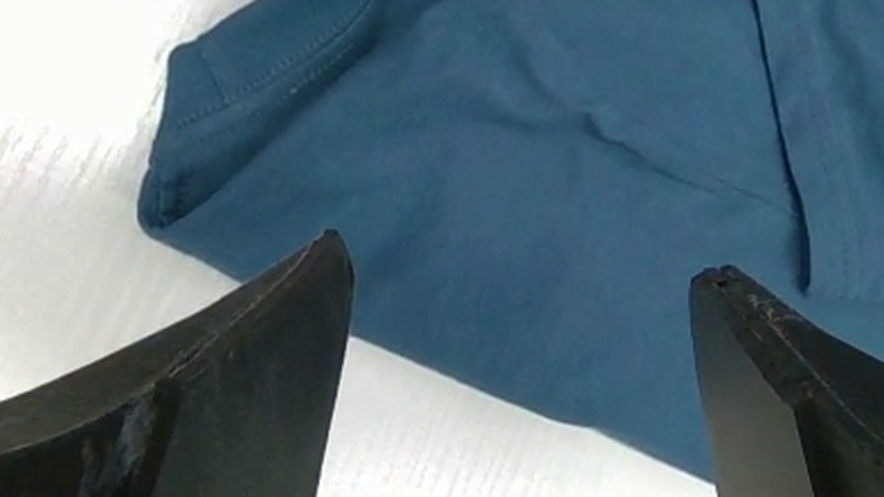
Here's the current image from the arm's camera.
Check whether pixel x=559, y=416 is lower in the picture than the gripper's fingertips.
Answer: yes
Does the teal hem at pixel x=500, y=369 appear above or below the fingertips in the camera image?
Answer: below
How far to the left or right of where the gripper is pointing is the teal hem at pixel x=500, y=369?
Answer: 0.008 meters to the left
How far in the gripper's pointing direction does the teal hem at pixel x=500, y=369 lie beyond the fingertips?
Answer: 0.041 meters
